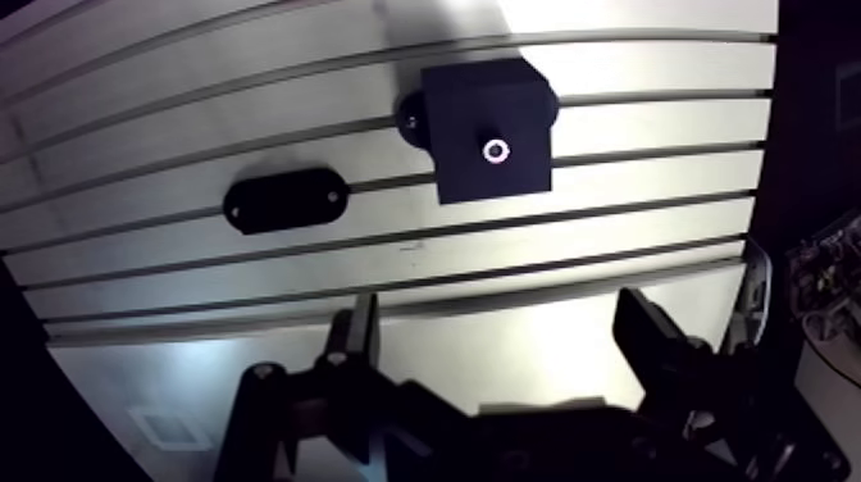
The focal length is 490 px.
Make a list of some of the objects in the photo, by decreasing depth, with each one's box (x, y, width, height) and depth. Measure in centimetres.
- black oval plate: [223, 168, 127, 67], 37.1 cm
- black square block: [422, 59, 137, 145], 28.3 cm

